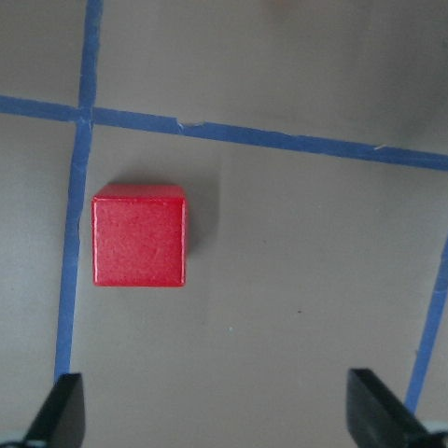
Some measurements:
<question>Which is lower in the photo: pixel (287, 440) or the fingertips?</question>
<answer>Pixel (287, 440)</answer>
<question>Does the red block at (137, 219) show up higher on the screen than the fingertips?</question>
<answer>Yes</answer>
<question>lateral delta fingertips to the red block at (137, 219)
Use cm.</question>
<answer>Left 3 centimeters</answer>
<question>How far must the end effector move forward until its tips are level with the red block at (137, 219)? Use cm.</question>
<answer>Approximately 7 centimeters</answer>
